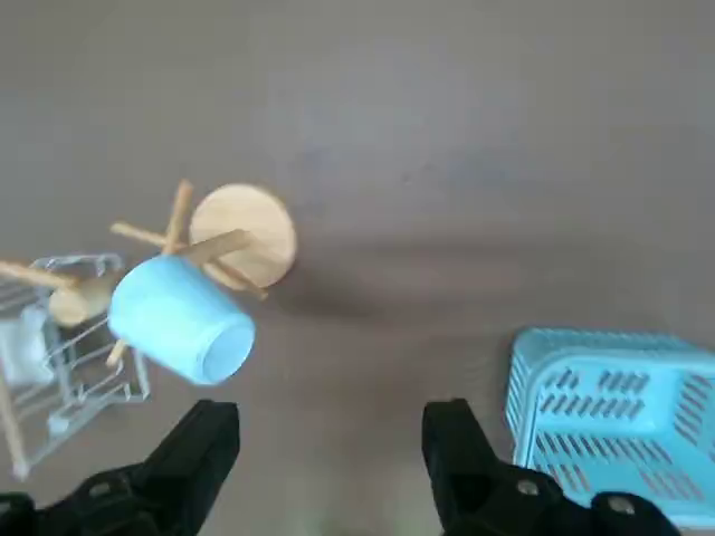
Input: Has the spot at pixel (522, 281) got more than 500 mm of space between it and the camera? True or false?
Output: true
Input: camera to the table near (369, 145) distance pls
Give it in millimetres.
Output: approximately 575 mm
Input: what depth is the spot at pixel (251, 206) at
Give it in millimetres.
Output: approximately 591 mm
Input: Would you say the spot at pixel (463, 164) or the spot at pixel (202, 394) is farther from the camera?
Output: the spot at pixel (202, 394)
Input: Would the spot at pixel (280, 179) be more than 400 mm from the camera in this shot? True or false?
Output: true
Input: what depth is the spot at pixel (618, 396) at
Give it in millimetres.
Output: approximately 626 mm
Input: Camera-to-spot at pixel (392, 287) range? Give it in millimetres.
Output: approximately 615 mm
